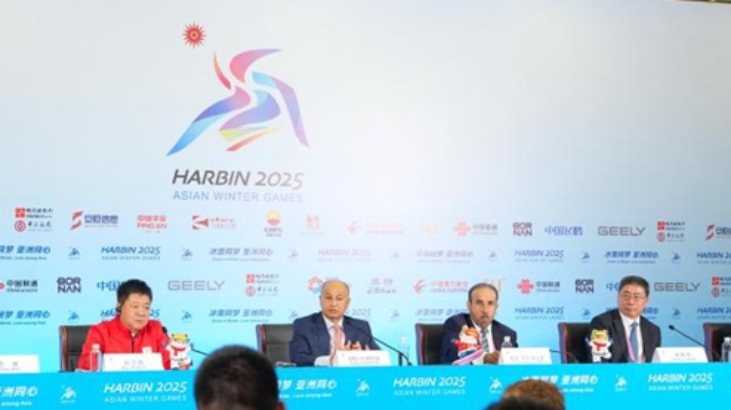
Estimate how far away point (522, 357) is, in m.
5.266
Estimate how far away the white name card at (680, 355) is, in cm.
538.7
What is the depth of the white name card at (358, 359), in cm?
521.1
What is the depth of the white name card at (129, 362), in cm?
487.1
